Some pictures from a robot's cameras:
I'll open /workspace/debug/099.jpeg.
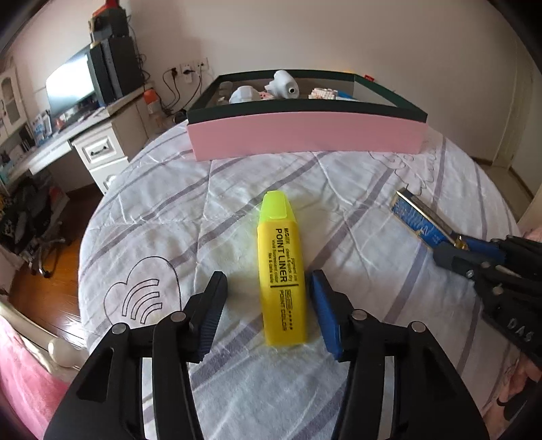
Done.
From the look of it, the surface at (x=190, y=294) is 11.3cm from the camera.
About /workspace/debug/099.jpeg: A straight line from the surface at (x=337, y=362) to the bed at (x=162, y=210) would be 16.6cm long.
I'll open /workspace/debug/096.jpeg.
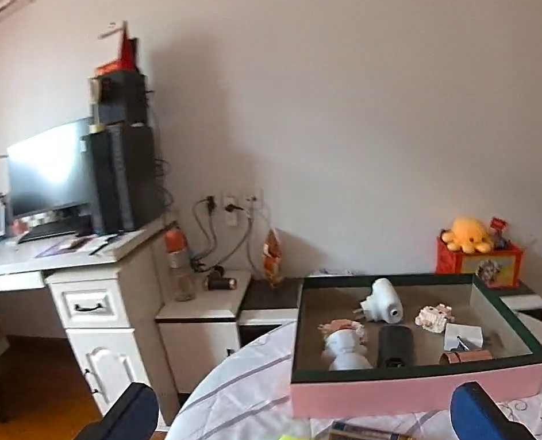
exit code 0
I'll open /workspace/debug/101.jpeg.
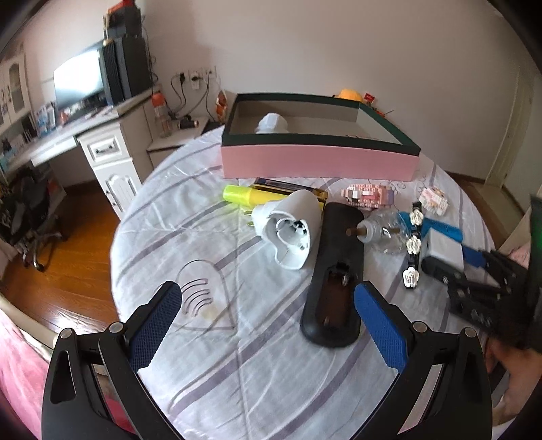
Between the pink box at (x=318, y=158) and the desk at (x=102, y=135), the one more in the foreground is the pink box.
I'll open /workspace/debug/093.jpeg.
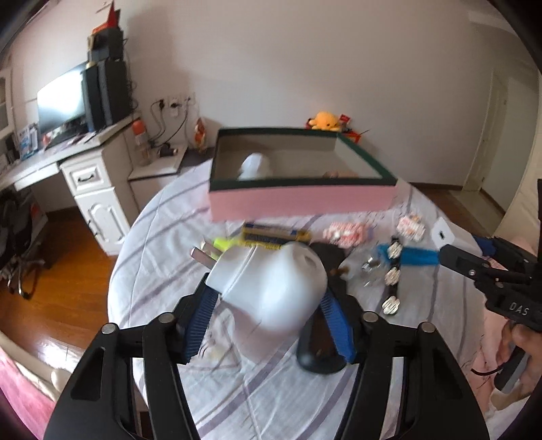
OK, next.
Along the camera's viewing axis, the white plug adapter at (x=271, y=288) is 8.3cm out.
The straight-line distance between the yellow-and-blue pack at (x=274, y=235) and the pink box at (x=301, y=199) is 6.7cm.
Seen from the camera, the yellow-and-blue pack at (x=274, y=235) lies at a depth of 23.1cm.
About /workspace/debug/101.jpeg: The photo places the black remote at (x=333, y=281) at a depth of 14.7cm.
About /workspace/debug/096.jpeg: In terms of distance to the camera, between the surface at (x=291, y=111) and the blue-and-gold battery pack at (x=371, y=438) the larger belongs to the surface at (x=291, y=111).
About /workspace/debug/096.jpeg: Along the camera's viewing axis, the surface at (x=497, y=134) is 126.0cm out.
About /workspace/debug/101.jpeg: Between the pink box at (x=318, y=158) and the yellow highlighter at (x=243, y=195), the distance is 10.5cm.
